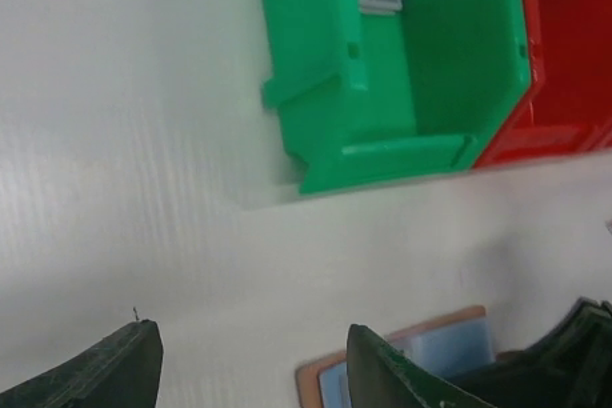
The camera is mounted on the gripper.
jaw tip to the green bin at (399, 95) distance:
24 cm
